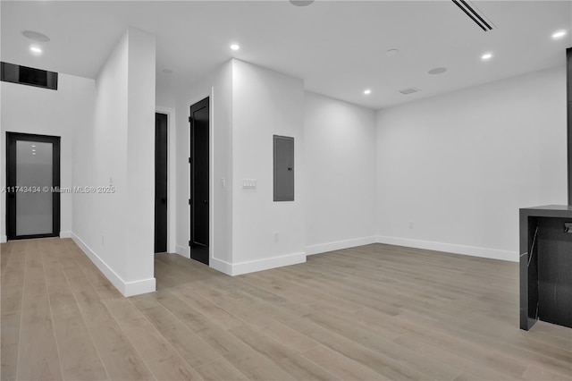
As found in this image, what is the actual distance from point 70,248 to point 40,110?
3.45m

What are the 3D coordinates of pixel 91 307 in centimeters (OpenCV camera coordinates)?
(-179, 107, 297)

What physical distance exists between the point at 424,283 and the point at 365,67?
3.00 m

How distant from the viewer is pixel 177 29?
11.3 feet

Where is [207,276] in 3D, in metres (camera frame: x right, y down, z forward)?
(-0.99, 1.09, 4.07)

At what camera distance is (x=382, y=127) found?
6.84 metres

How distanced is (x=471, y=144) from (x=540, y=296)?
347 cm

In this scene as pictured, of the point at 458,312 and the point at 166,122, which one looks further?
the point at 166,122

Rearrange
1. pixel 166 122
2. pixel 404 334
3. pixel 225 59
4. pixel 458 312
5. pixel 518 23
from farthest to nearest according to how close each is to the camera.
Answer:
pixel 166 122 > pixel 225 59 > pixel 518 23 > pixel 458 312 > pixel 404 334

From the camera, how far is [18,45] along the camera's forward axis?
3779mm

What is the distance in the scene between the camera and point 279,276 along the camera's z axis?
13.3 feet

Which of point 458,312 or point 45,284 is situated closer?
point 458,312

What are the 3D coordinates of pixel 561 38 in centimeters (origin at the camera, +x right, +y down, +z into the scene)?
(321, -176, 375)

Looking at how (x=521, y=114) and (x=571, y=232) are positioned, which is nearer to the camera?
(x=571, y=232)

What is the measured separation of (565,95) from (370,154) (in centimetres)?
318

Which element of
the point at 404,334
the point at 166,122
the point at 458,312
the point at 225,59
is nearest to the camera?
the point at 404,334

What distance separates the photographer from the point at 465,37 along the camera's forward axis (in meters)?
3.68

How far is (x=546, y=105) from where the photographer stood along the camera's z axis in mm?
4695

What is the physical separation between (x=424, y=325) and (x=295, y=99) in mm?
3541

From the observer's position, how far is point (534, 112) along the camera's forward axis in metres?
4.81

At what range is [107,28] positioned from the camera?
3.41m

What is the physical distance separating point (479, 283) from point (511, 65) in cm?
310

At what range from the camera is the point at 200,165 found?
495 centimetres
